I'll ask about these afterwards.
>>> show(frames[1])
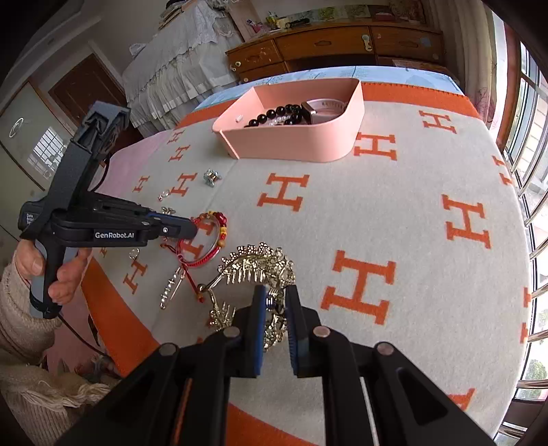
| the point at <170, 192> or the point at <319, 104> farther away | The point at <170, 192> |
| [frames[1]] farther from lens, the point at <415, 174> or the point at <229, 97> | The point at <229, 97> |
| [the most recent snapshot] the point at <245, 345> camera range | 0.075 meters |
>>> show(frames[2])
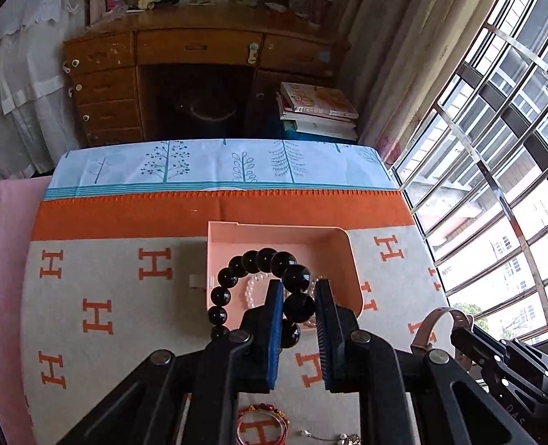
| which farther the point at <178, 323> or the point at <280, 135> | The point at <280, 135> |
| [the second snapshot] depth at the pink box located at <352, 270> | 0.299 meters |
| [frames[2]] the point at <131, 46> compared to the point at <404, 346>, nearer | The point at <404, 346> |
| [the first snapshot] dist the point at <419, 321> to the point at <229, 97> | 0.561 meters |
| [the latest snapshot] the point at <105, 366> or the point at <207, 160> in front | The point at <105, 366> |
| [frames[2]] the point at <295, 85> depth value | 0.814 meters |
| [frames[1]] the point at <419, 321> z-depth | 0.104 meters |
